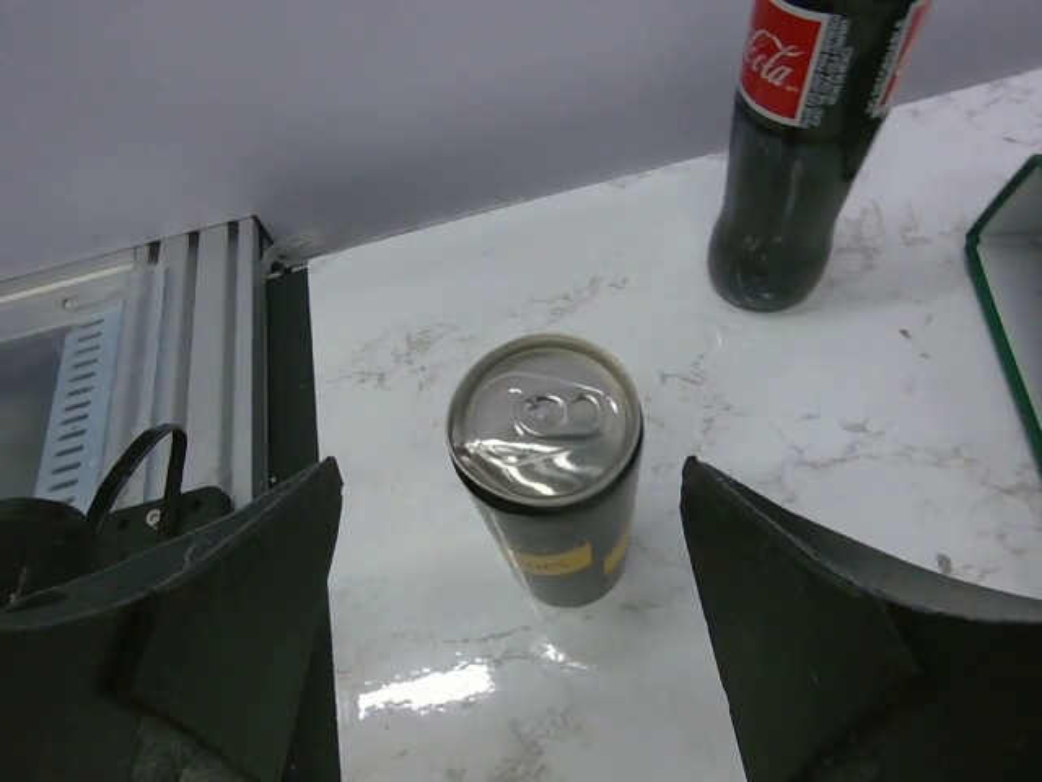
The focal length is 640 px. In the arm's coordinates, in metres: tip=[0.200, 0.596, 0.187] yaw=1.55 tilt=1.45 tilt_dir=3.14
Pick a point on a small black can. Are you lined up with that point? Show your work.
Small black can: pixel (544, 471)
Where the gripper would land if it went straight down: (522, 528)
Error right in the picture ≈ 0.008 m
Error up in the picture ≈ 0.012 m
Picture right, in the arm's axes = (cos(yaw), sin(yaw)) = (cos(1.55), sin(1.55)) = (0.021, 1.000)
Picture up, in the arm's axes = (-sin(yaw), cos(yaw)) = (-1.000, 0.021)
Move = error right · picture right + error up · picture up = 0.008 · (0.021, 1.000) + 0.012 · (-1.000, 0.021) = (-0.012, 0.008) m
Target = tip + move = (0.200, 0.596) + (-0.012, 0.008) = (0.188, 0.604) m
Length of the move = √((-0.012)² + 0.008²) = 0.014 m
Lined up (within 0.02 m)? 0.014 < 0.02, so yes
